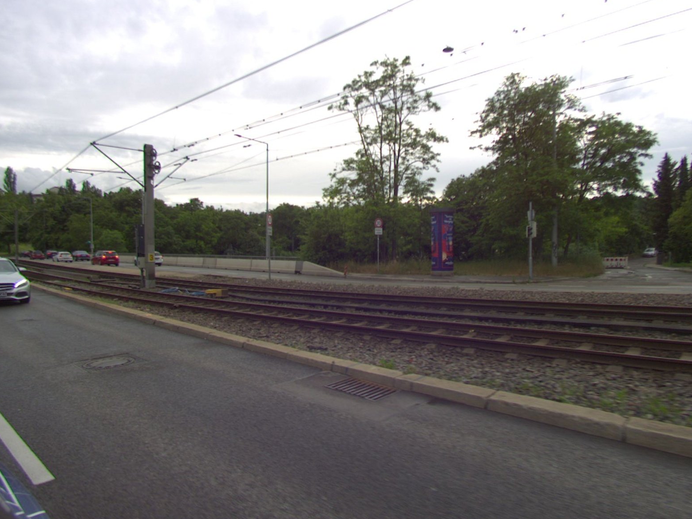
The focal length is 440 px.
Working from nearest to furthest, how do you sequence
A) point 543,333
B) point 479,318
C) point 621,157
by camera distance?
point 543,333, point 479,318, point 621,157

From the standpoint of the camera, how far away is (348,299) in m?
13.8

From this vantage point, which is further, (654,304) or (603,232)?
(603,232)

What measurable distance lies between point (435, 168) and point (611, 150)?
1410cm

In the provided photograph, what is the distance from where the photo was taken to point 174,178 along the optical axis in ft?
70.8

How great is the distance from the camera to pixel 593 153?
33770mm

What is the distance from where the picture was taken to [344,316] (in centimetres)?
1057

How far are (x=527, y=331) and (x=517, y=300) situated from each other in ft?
14.1

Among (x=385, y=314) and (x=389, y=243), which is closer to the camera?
(x=385, y=314)

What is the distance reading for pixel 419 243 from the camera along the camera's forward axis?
37.4 metres

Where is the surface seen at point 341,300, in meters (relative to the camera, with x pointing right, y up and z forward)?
(-0.15, -1.24, 13.96)

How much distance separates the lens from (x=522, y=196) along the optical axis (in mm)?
29635

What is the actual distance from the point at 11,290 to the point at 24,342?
8.47 m

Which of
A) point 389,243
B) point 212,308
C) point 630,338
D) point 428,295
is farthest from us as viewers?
point 389,243

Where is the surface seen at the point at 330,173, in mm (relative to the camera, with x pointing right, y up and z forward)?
(-1126, 6177, 32688)

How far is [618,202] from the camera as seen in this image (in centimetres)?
3256

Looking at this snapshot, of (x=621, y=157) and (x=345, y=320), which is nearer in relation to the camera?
(x=345, y=320)

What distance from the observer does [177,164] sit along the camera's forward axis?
63.2 ft

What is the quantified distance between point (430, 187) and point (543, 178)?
11582 mm

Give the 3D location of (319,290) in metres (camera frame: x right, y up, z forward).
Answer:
(-1.02, -1.17, 17.11)

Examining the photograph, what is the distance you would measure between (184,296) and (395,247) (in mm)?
20165

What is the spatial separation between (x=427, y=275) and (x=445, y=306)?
1745 centimetres

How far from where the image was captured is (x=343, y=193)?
33.0m
